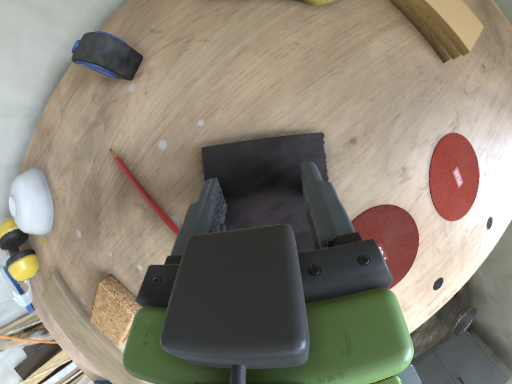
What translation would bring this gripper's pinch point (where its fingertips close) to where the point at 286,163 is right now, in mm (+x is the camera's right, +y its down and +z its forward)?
(20, -17, 3)

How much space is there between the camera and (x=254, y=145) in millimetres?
162

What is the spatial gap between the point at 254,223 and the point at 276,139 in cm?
7.0

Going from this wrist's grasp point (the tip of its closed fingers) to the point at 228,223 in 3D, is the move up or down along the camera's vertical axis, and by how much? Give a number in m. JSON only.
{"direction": "down", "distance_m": 0.031}

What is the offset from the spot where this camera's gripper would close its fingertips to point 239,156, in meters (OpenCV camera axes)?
(-0.017, -0.023, 0.006)

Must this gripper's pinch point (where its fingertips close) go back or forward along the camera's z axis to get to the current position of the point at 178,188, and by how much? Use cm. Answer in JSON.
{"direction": "forward", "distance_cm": 2.9}

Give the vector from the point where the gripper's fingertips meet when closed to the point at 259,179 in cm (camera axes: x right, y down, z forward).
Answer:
(-0.1, -0.5, 0.6)

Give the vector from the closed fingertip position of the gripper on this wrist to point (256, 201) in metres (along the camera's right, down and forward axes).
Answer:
(-0.004, 0.013, 0.009)

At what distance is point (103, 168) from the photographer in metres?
0.196

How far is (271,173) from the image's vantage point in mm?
163

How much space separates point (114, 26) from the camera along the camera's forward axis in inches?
6.86

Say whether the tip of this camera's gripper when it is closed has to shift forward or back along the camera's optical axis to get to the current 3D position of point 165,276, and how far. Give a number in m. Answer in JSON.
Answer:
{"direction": "back", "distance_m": 0.085}

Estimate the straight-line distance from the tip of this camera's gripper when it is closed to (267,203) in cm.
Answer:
1.7

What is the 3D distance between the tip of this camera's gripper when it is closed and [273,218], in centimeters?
2.9

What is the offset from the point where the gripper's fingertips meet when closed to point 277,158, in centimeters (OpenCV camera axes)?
(1.3, -2.1, 0.3)

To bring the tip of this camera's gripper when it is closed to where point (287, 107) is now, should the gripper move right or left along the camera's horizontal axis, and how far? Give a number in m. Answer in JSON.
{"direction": "right", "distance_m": 0.023}

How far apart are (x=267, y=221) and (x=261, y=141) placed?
0.211 ft

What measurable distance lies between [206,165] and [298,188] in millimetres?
77

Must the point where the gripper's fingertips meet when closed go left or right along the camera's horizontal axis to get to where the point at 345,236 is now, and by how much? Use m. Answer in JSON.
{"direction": "right", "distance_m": 0.035}

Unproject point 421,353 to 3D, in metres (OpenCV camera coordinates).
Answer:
(1.573, 1.535, 1.082)
